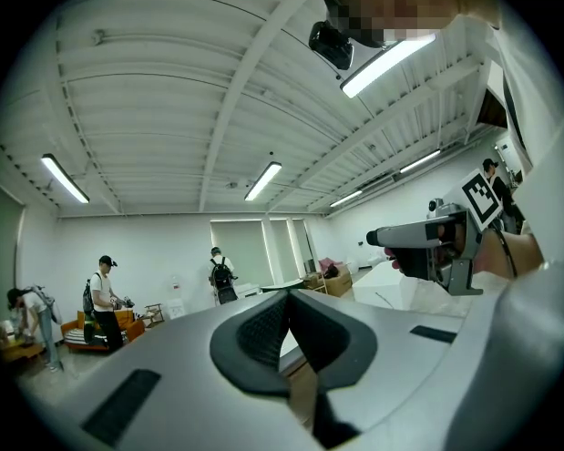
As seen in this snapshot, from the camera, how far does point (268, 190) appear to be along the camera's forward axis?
310.9cm

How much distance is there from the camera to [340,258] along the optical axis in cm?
533.6

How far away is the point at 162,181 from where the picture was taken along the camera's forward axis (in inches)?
71.06

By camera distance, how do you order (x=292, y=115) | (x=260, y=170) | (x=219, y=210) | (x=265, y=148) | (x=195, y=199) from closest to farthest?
(x=292, y=115)
(x=265, y=148)
(x=260, y=170)
(x=195, y=199)
(x=219, y=210)

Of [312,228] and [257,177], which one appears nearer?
[257,177]

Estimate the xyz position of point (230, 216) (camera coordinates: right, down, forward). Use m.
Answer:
(-1.344, -0.235, 3.430)

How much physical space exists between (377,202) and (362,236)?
130.7cm

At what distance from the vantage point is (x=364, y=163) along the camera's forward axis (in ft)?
8.644

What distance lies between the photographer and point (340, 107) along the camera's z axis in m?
1.281

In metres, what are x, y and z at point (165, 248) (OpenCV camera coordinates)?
(-2.399, 0.473, 2.322)

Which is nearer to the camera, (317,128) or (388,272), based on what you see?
(317,128)

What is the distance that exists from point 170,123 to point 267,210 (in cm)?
296.3

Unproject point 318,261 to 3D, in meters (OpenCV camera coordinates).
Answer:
(1.267, 1.274, 4.616)

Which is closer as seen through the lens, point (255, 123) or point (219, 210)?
point (255, 123)

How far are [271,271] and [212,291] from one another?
1.622 m

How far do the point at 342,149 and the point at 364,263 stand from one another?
4.212 metres

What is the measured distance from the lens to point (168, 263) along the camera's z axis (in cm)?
227.8

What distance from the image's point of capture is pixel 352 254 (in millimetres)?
4857

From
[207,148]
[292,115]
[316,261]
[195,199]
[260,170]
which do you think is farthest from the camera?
[316,261]

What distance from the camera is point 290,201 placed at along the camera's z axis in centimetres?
397.9

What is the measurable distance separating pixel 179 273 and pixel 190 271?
0.825ft

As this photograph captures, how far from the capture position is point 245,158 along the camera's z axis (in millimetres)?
1934

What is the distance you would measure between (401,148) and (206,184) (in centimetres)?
391.1
